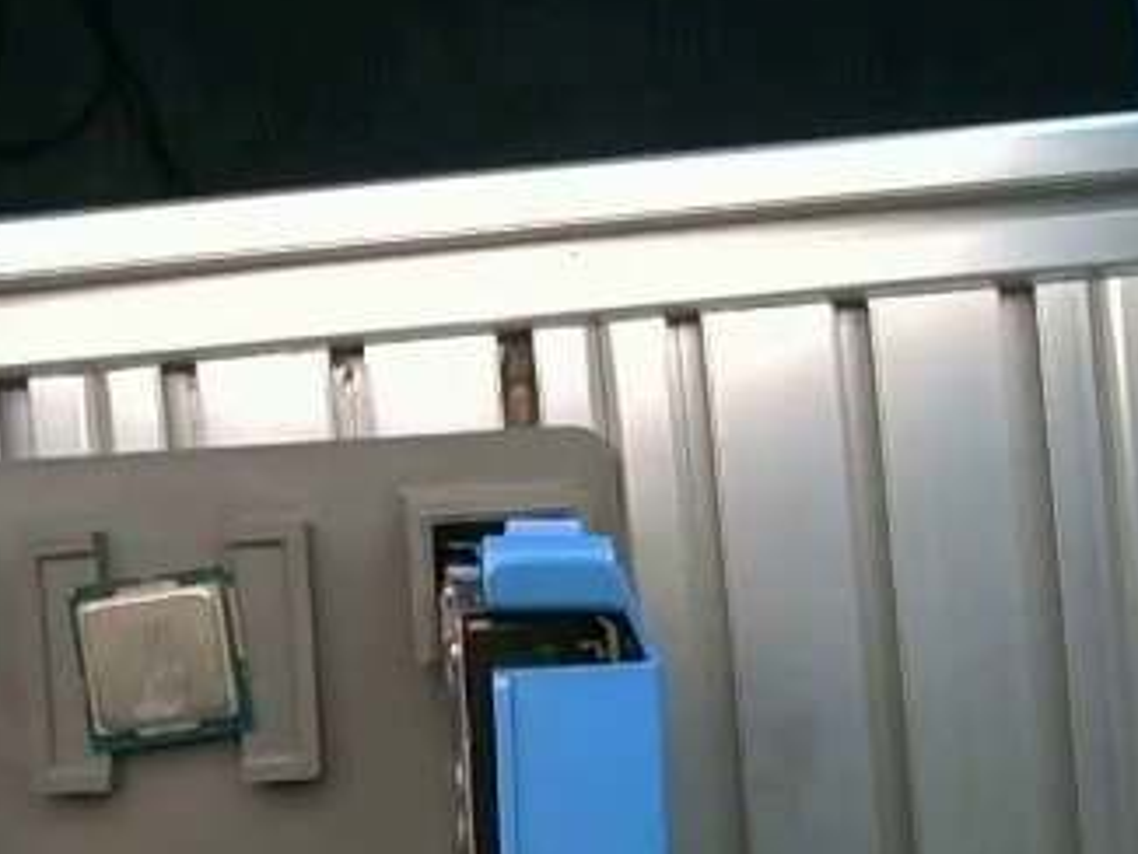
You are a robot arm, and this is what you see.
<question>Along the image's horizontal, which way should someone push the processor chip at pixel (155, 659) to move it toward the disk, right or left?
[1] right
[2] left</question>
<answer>1</answer>
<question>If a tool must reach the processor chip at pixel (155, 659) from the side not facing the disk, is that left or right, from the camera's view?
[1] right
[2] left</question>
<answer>2</answer>
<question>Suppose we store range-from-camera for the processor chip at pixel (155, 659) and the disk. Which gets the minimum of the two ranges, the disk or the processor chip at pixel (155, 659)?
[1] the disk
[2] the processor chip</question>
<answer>1</answer>
